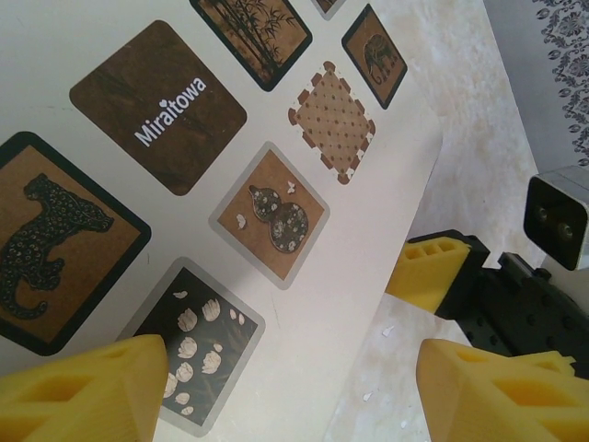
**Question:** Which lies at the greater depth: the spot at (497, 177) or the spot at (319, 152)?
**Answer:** spot at (497, 177)

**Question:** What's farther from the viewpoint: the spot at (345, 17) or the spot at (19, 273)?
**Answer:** spot at (345, 17)

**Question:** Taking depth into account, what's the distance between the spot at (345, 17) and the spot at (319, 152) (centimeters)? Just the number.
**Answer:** 6.8

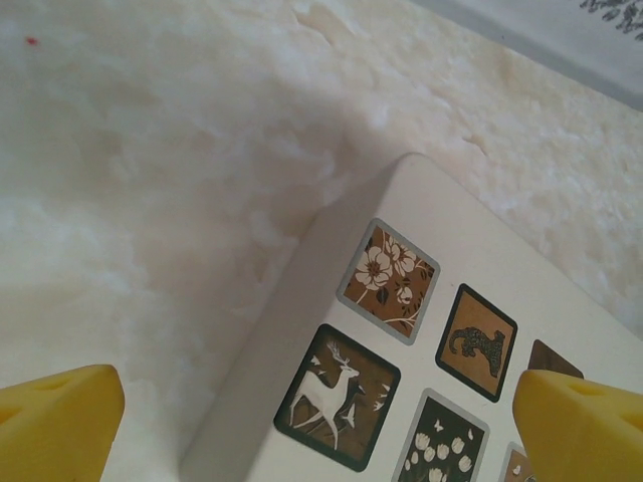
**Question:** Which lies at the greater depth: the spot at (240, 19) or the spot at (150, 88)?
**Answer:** spot at (240, 19)

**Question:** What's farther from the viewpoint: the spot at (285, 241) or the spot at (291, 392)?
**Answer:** spot at (285, 241)

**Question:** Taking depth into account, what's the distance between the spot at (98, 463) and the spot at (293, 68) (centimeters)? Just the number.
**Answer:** 24.3

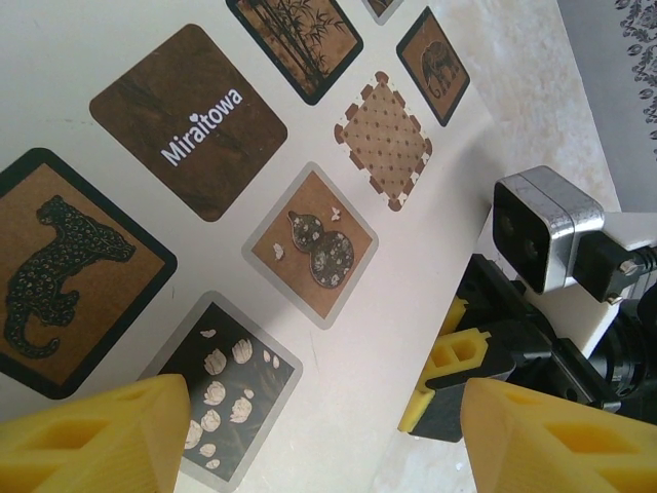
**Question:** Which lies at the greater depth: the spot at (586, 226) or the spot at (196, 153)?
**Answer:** spot at (586, 226)

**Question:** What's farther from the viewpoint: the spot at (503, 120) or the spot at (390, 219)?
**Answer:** spot at (503, 120)

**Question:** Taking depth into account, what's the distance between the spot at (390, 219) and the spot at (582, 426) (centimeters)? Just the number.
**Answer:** 8.9

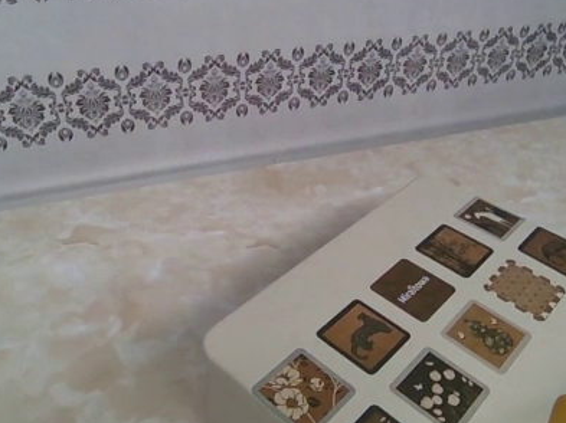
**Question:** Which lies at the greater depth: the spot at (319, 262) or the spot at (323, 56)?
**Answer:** spot at (323, 56)

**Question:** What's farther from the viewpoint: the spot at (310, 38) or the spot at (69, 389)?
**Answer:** spot at (310, 38)

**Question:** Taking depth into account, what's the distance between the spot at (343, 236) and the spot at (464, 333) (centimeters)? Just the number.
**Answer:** 10.0

